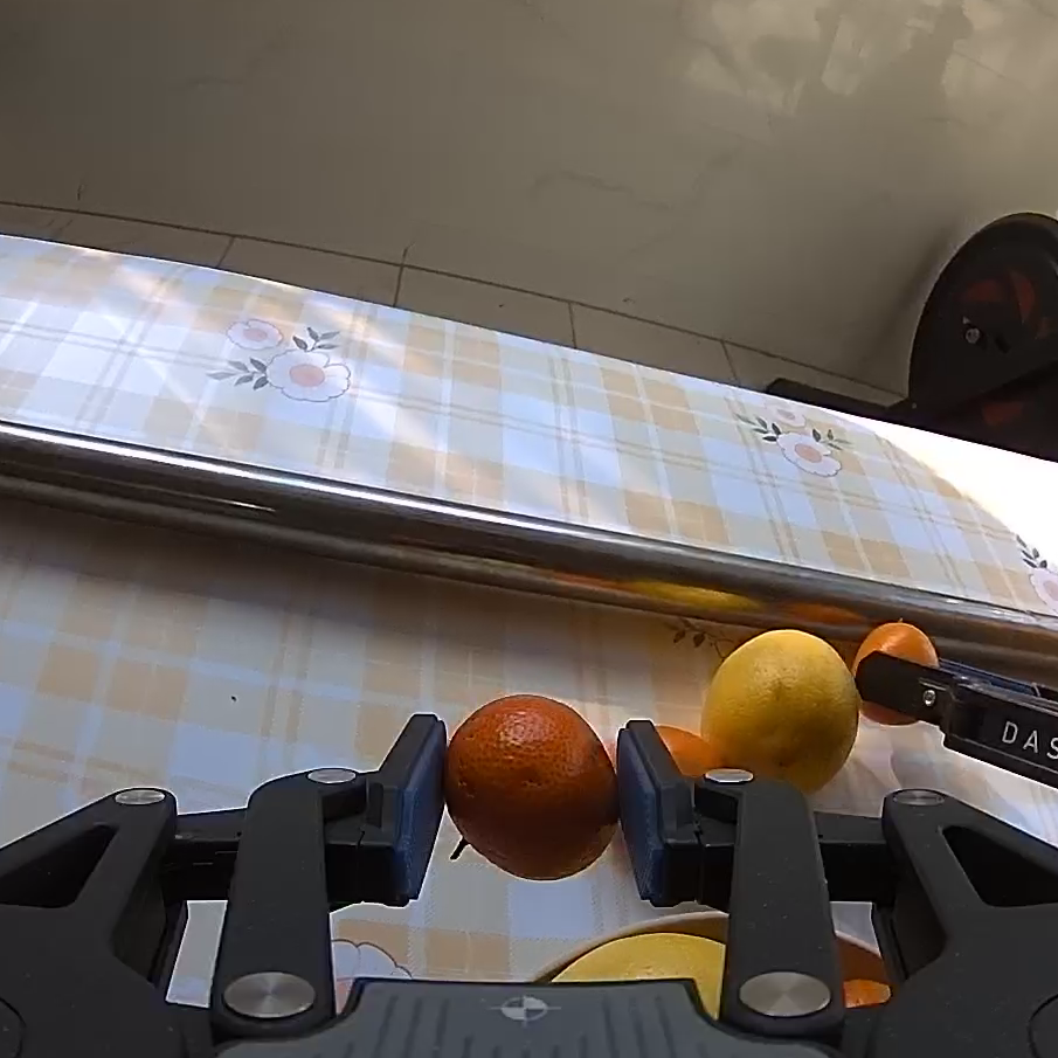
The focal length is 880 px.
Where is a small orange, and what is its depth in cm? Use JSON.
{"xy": [532, 799], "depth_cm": 12.6}
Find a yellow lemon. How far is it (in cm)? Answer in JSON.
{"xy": [779, 703], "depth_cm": 26.2}
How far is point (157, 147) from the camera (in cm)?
127.1
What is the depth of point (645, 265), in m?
1.489
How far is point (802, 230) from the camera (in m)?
1.444
